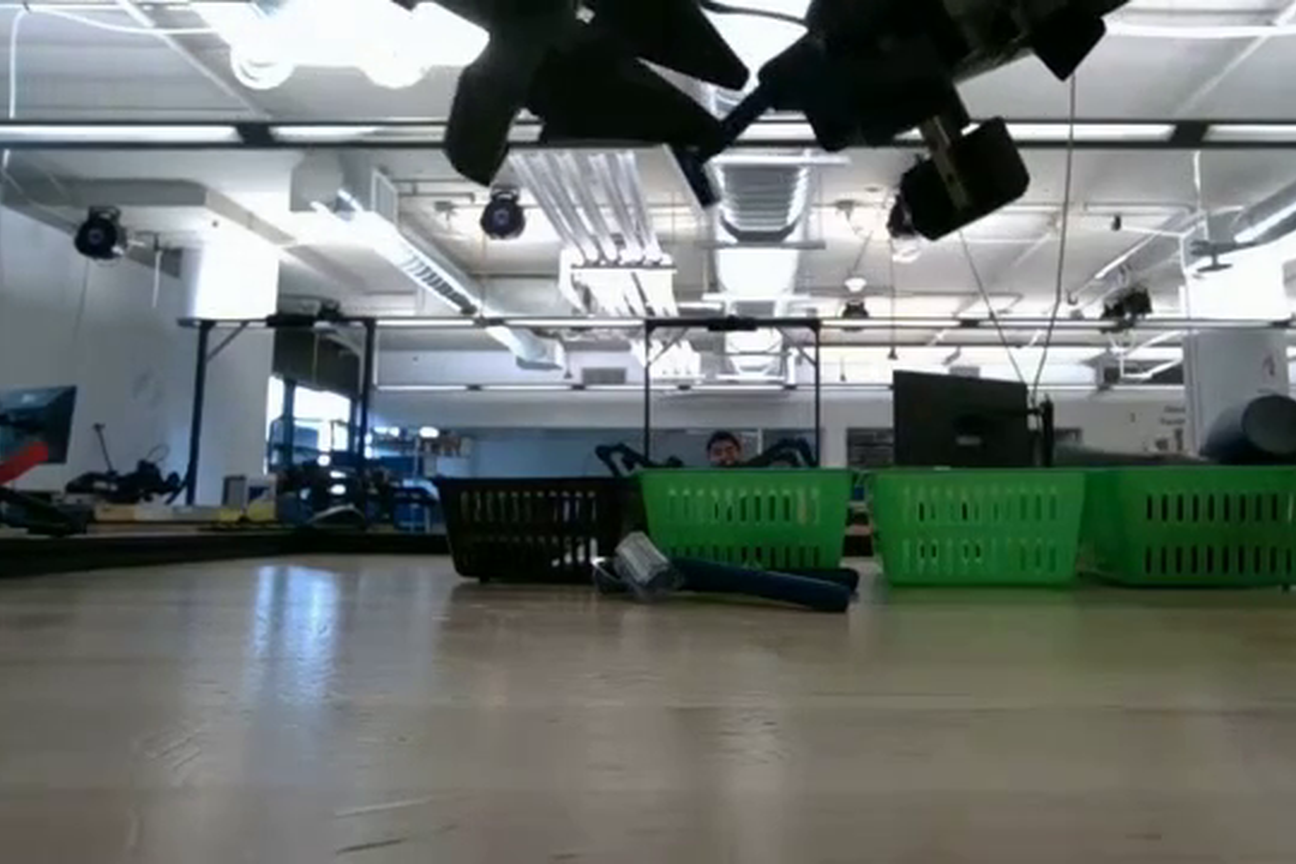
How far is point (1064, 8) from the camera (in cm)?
41.6
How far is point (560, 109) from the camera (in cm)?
31.2
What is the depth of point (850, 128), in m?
0.433
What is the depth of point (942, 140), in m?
0.379
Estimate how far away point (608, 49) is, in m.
0.304
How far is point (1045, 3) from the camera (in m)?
0.403
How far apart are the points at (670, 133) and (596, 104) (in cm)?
3.3
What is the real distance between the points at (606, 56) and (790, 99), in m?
0.085
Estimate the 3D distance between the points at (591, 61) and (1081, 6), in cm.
27.9
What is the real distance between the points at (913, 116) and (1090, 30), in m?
0.138
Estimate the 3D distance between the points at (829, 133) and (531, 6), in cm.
20.6
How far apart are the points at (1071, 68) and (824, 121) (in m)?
0.141
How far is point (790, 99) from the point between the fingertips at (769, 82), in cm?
1.2
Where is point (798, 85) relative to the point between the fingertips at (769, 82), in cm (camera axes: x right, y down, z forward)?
1.2, 0.2, -0.3
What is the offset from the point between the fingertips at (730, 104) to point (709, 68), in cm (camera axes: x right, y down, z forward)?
-1.0, -2.1, 1.0
